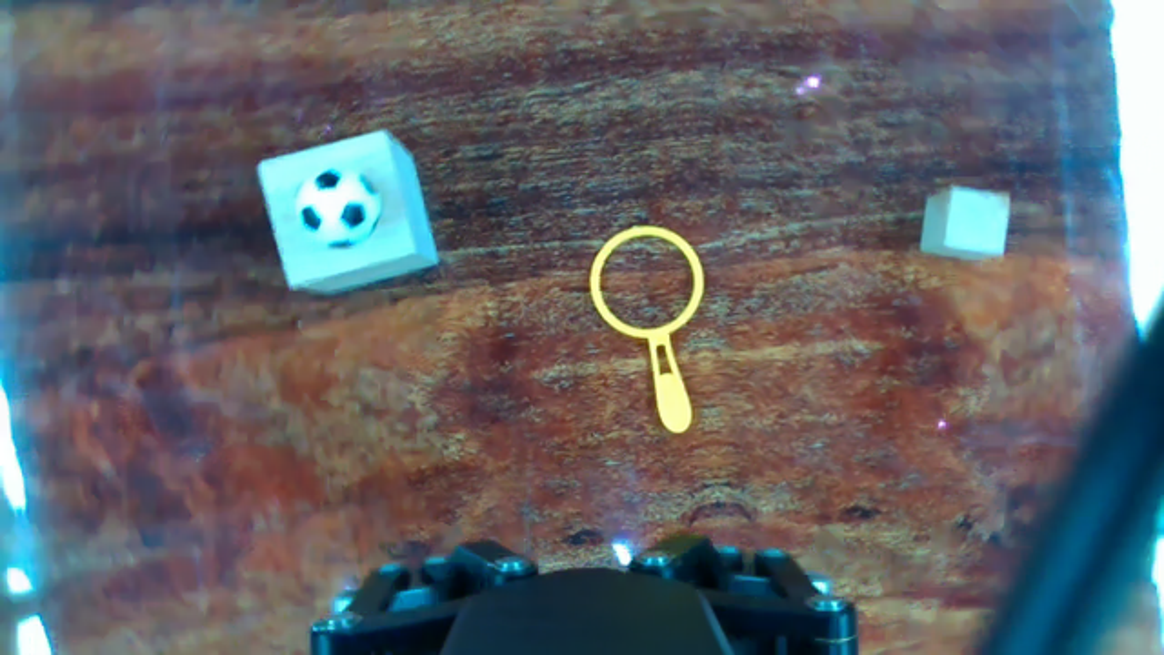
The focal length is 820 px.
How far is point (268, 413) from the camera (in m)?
0.442
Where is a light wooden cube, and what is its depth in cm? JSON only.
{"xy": [968, 211], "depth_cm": 41.1}
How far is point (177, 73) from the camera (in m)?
0.441
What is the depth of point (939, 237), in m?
0.422
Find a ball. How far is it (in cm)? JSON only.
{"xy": [337, 199], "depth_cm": 36.0}
